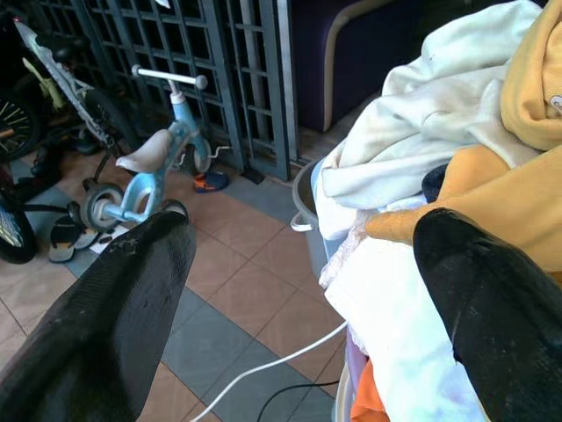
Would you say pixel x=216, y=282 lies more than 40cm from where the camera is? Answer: yes
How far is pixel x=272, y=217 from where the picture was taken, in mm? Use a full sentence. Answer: Pixel x=272, y=217 is at a depth of 1170mm.
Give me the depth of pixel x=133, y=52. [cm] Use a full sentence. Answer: From where the picture was taken, pixel x=133, y=52 is about 139.8cm away.
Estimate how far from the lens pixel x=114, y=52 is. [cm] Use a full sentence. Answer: Pixel x=114, y=52 has a depth from the camera of 150.4cm.
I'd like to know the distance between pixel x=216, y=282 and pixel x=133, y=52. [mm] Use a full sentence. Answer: The 3D distance between pixel x=216, y=282 and pixel x=133, y=52 comes to 999mm.
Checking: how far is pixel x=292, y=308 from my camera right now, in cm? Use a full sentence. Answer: From where the picture was taken, pixel x=292, y=308 is about 95.9cm away.
